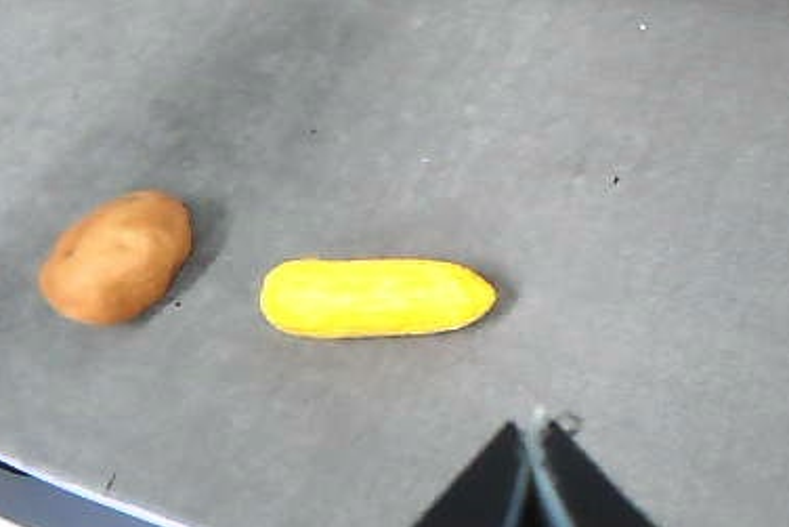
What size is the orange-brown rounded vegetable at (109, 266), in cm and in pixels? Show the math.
Actual size ≈ 9.4 cm
Edge pixels: (56, 309), (186, 206)
Size in pixels = √((186 - 56)² + (309 - 206)²) = 166 px
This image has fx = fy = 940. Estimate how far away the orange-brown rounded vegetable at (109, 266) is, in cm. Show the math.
Depth = focal length × actual size / size in pixels = 940 × 9.4 / 166 = 53.2 cm
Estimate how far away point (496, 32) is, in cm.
62.8
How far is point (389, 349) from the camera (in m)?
0.53
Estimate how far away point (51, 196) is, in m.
0.67
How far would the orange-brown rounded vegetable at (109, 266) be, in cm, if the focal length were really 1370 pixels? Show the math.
Depth = focal length × actual size / size in pixels = 1370 × 9.4 / 166 = 77.6 cm
